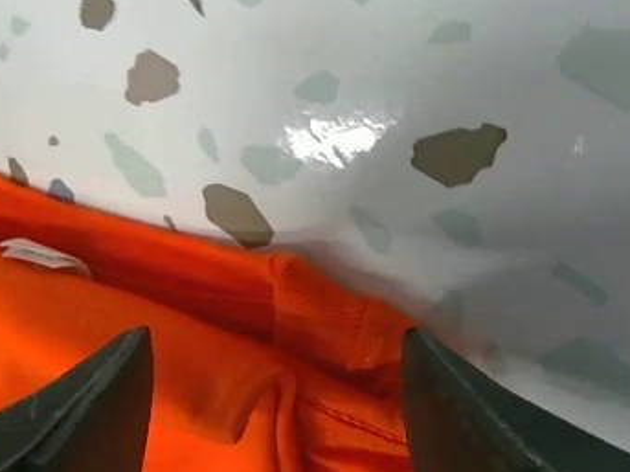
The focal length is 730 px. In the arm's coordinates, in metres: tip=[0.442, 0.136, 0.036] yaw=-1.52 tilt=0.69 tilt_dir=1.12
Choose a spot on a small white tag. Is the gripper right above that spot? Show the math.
Small white tag: at (19, 247)
Spot straight below the gripper: (316, 308)
Gap right in the picture: about -0.101 m
Gap up in the picture: about -0.016 m, ignoring height (the point only appears above the landing spot because of the viewpoint)
Picture right, in the arm's axes = (cos(yaw), sin(yaw)) = (cos(-1.52), sin(-1.52)) = (0.051, -0.999)
Picture up, in the arm's axes = (-sin(yaw), cos(yaw)) = (0.999, 0.051)
Move = gap right * picture right + gap up * picture up = -0.101 * (0.051, -0.999) + (-0.016) * (0.999, 0.051) = (-0.021, 0.100) m
New position = tip + move = (0.442, 0.136) + (-0.021, 0.100) = (0.421, 0.236) m
Length of the move = sqrt((-0.021)^2 + 0.100^2) = 0.102 m
Lined up (within 0.02 m)? 0.102 >= 0.02, so no
